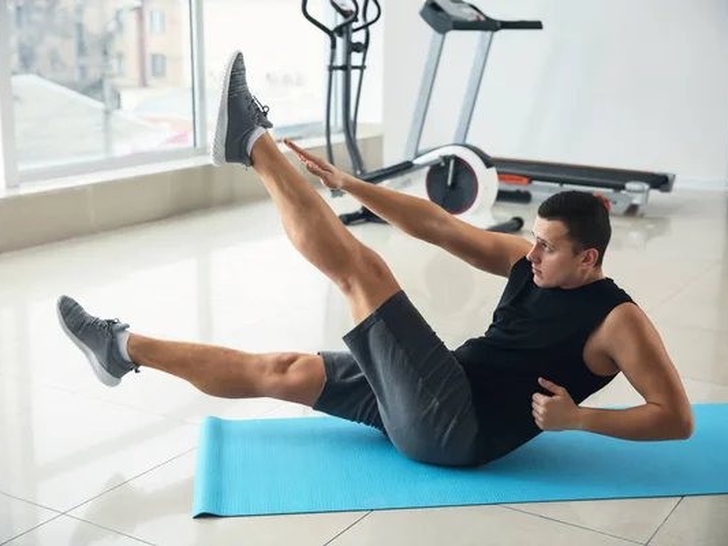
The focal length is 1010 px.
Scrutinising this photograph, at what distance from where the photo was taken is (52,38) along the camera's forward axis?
5790 millimetres

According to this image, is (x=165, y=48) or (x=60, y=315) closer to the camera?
(x=60, y=315)

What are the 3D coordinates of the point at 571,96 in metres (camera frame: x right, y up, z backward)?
(1.52, 1.29, -7.40)

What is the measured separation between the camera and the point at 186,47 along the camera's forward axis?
22.3 feet

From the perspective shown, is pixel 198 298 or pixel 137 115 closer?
pixel 198 298

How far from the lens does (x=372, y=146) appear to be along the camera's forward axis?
25.6 feet

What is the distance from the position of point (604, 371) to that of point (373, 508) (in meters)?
0.61

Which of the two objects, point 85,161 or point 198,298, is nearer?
point 198,298

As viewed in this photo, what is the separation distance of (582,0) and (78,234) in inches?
156

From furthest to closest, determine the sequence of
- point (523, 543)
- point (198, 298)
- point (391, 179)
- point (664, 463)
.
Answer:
point (391, 179), point (198, 298), point (664, 463), point (523, 543)

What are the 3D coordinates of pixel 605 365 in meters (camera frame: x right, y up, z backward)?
(0.54, -0.21, -2.27)

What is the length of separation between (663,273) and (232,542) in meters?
3.12

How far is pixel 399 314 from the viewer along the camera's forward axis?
2289 millimetres

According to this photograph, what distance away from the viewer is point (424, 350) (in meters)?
2.29

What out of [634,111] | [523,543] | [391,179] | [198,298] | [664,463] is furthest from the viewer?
[634,111]

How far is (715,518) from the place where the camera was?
2.28m

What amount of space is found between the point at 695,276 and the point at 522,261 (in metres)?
2.55

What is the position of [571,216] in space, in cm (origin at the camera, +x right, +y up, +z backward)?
(44, 12, -216)

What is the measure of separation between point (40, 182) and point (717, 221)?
153 inches

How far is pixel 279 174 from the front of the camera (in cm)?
245

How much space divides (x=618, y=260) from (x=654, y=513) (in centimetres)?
281

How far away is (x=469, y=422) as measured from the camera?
7.63 ft

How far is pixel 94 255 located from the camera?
4944 millimetres
